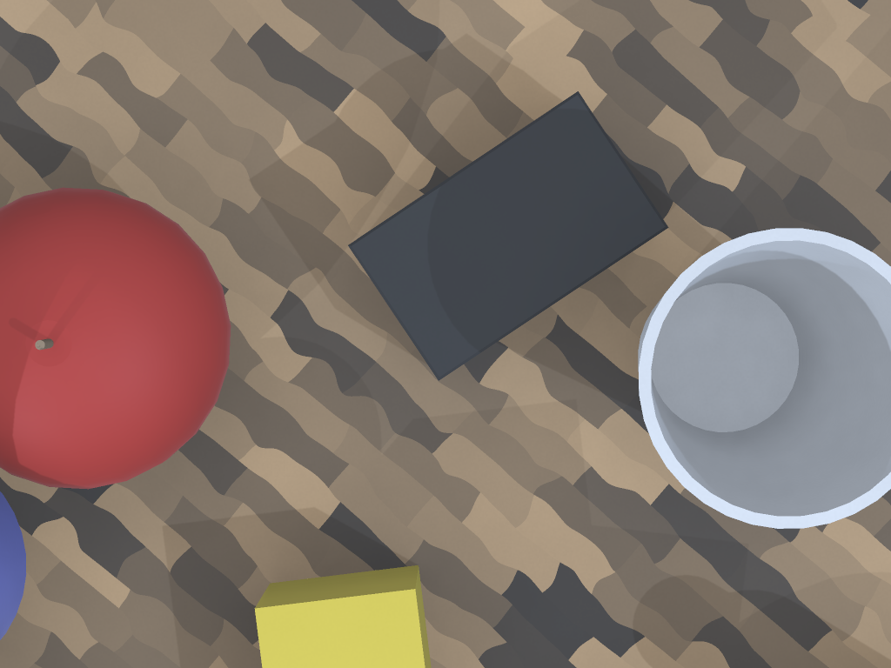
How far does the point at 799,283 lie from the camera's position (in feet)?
1.67

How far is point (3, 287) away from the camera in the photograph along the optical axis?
0.48 metres

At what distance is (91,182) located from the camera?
557 millimetres

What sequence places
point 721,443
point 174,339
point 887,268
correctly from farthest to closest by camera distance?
point 721,443
point 174,339
point 887,268

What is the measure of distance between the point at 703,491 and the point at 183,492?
18.2 centimetres

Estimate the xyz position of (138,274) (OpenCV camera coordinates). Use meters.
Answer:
(-0.081, -0.016, 0.489)

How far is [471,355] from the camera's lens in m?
0.52

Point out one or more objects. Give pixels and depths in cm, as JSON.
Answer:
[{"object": "box", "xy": [508, 236], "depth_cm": 51.4}]

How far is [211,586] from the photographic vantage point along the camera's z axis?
56.1cm

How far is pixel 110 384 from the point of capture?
1.589 ft

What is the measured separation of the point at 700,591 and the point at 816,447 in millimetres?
80

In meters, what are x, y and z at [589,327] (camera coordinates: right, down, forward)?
(0.043, -0.002, 0.558)

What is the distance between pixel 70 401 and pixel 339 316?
0.10m

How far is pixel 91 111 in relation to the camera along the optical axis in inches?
21.92

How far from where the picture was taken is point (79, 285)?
483 mm

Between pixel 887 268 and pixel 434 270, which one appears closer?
pixel 887 268

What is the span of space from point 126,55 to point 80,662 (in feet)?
0.60
